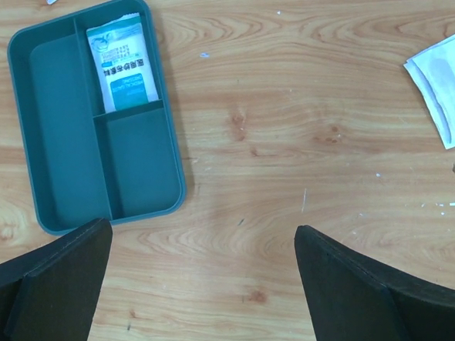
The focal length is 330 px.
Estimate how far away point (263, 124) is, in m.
0.326
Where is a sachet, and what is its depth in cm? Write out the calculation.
Pixel: (121, 61)
Opposite edges: (112, 21), (133, 106)
Size in pixels = √((133 − 112)² + (106 − 21)²) = 88 px
Actual size ≈ 9.4 cm
Distance = focal length × actual size ÷ size in pixels = 330 × 9.4 ÷ 88 = 35.2 cm
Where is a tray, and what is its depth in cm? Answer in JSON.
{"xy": [55, 138], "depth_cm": 35.9}
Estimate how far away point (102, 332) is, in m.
0.351
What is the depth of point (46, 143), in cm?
36.1
